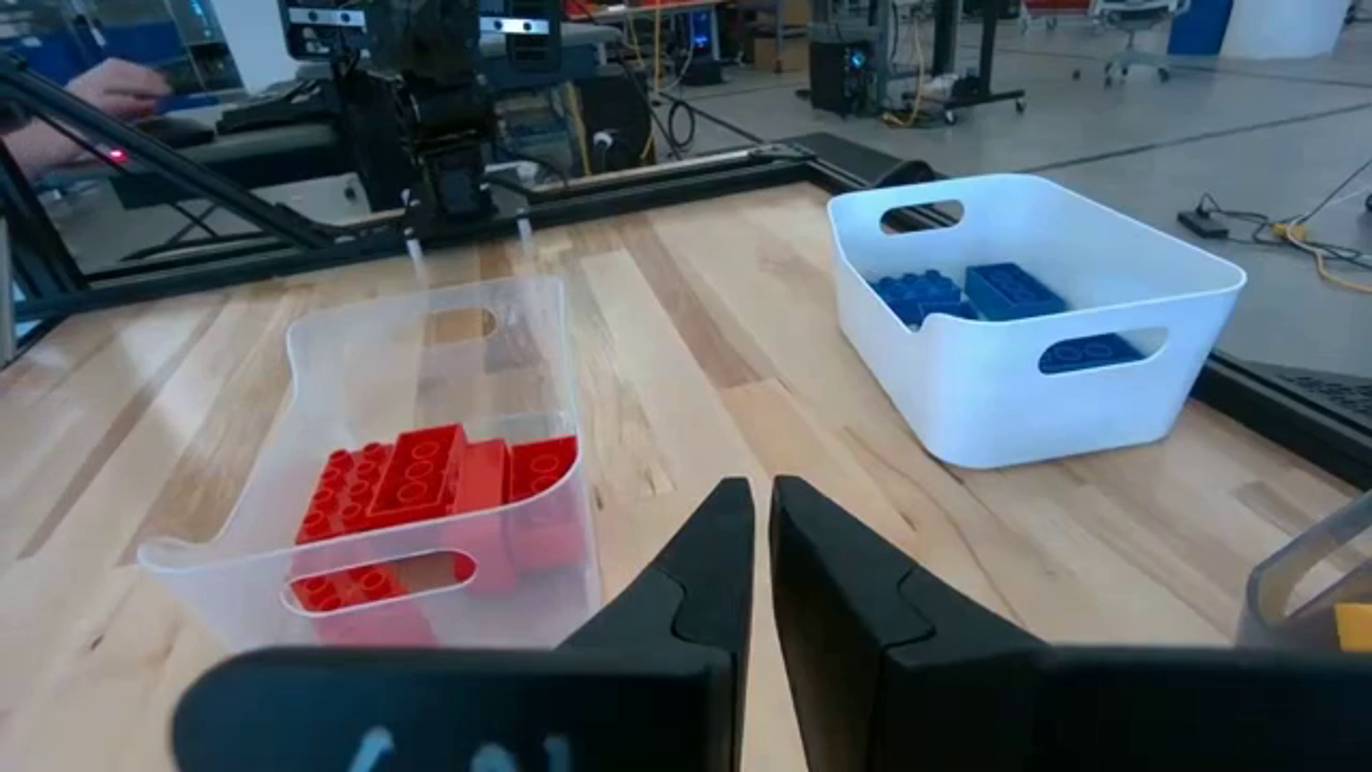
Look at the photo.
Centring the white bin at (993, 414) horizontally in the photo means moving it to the left.
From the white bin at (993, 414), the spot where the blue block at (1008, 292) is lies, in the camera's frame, 5.6 centimeters to the right, 6.9 centimeters up and 10.8 centimeters forward.
